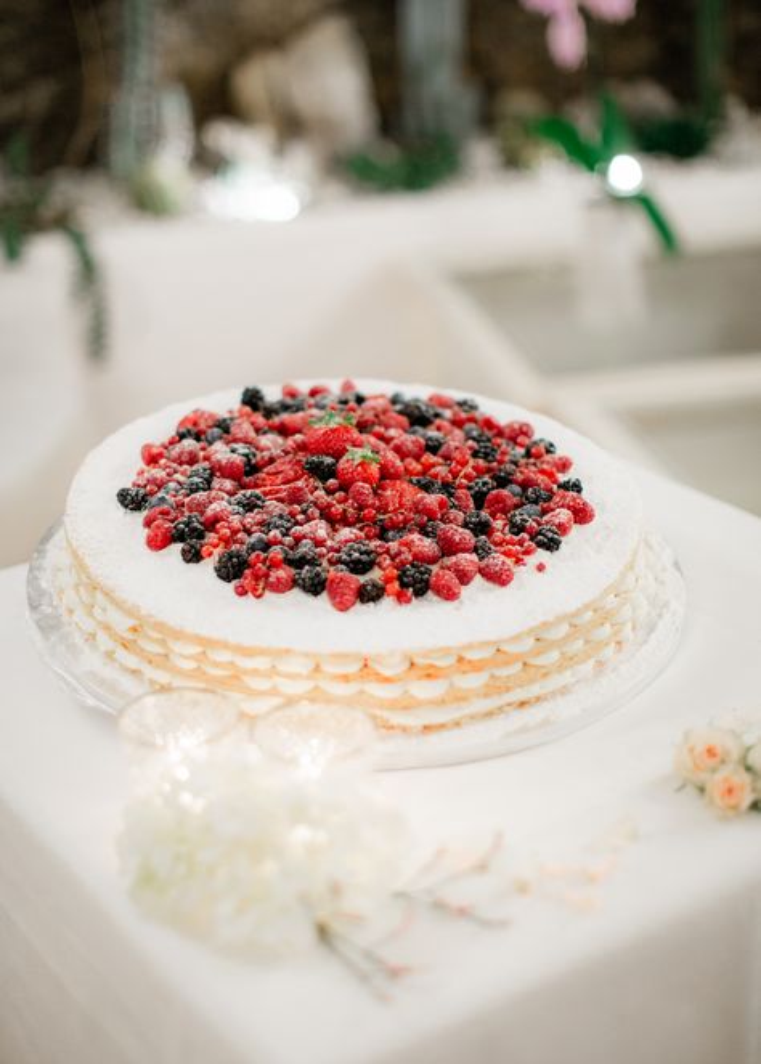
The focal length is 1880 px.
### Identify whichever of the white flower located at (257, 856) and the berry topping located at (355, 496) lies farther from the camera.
the berry topping

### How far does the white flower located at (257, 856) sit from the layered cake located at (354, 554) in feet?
approximately 1 foot

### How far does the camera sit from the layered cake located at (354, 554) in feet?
approximately 4 feet

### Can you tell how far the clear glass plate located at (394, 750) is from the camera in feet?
approximately 4 feet

